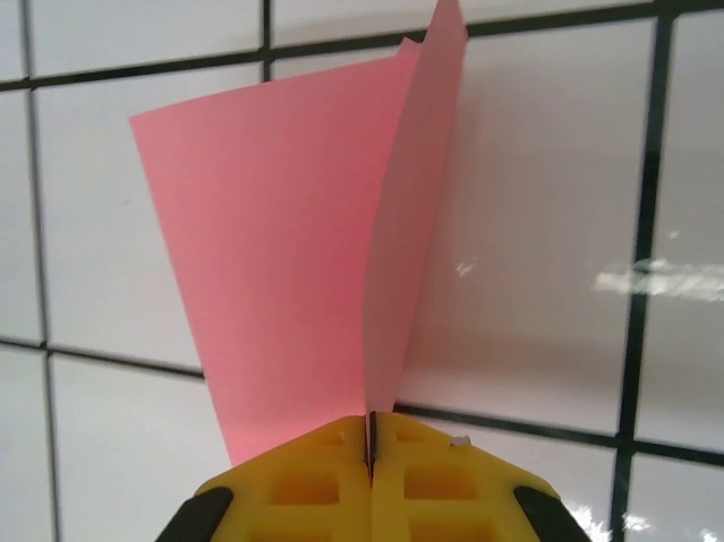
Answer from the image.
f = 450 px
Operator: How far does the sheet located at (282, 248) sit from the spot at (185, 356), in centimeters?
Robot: 5.7 centimeters.
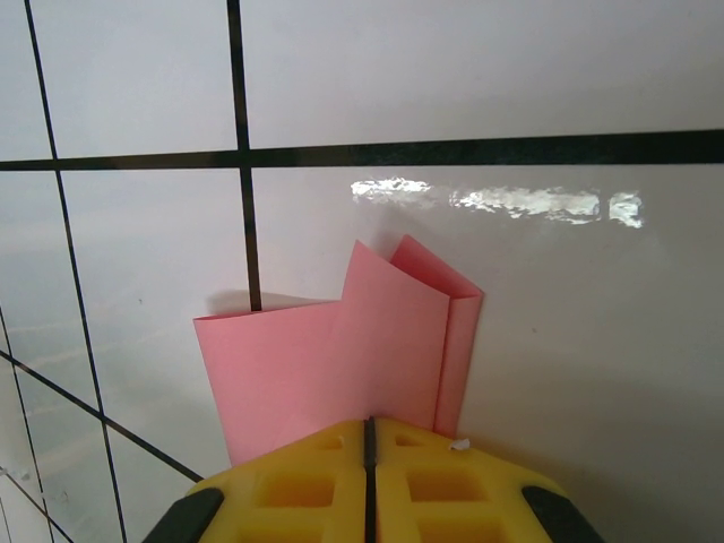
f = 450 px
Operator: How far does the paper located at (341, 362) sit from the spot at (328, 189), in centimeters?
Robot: 3.5 centimeters.
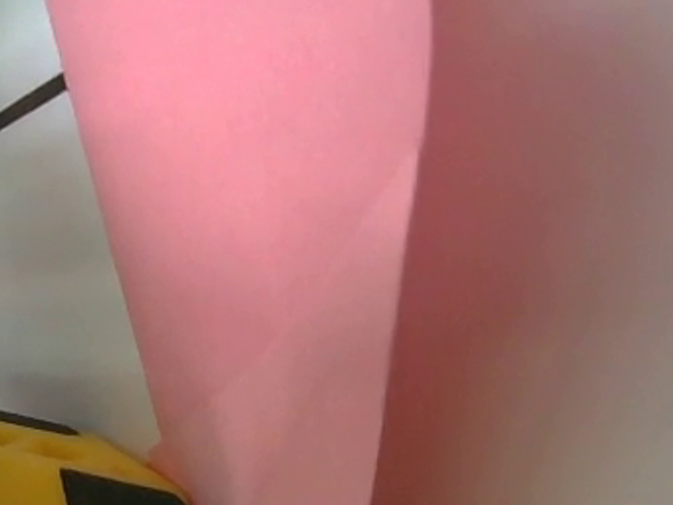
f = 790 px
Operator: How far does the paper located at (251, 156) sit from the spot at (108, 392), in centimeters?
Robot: 6.0 centimeters.
